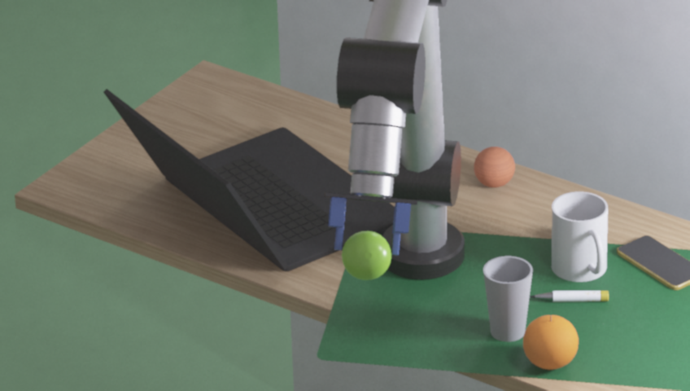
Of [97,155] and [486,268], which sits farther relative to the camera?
[97,155]

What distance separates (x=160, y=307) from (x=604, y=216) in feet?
5.789

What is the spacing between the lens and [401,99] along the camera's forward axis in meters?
4.482

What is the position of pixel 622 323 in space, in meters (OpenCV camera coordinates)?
(0.422, 0.195, 4.869)

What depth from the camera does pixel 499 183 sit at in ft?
16.984

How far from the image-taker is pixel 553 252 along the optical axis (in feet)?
16.315

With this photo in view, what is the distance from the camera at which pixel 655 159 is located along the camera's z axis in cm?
540.5

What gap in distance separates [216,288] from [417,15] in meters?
2.055

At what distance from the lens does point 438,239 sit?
4.982m

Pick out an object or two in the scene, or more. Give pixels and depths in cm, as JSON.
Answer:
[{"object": "cup", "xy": [508, 296], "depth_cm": 478.2}, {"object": "laptop", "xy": [268, 190], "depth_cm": 519.4}]

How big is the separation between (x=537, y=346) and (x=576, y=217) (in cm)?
33.9

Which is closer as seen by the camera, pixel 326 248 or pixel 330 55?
pixel 326 248

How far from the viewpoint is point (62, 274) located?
6612mm

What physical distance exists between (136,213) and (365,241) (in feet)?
2.546

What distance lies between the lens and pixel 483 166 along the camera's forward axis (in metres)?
5.167

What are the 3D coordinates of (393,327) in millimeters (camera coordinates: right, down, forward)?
(74, 201, 4876)

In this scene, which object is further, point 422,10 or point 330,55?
point 330,55

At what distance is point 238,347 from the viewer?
6376 millimetres
